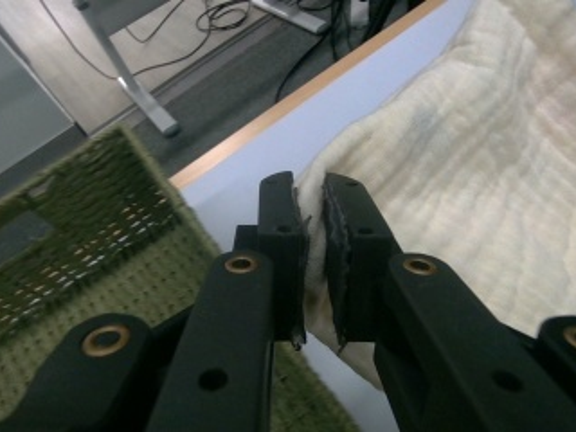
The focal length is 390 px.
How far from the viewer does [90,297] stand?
0.342 metres

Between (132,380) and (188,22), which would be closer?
(132,380)

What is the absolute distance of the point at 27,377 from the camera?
12.29 inches

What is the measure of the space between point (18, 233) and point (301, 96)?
1.197 m

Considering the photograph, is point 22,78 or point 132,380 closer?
point 132,380

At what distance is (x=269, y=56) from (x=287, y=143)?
1.391 metres

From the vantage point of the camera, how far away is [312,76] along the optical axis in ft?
5.033

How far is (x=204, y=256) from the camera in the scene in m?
0.341

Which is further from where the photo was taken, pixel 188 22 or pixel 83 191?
pixel 188 22

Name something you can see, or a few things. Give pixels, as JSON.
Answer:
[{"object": "fabric", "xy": [531, 162]}]

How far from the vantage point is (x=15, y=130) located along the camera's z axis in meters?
1.383

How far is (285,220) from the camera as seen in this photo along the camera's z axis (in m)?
0.088

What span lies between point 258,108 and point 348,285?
4.790 feet

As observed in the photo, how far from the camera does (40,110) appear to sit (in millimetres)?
1402

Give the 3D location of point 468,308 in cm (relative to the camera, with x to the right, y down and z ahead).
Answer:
(2.9, 1.5, 6.4)

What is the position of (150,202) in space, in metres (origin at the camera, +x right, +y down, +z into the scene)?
(-0.124, -0.012, 0.349)

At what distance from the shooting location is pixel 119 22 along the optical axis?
57.73 inches

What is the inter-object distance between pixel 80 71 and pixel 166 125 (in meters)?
0.760
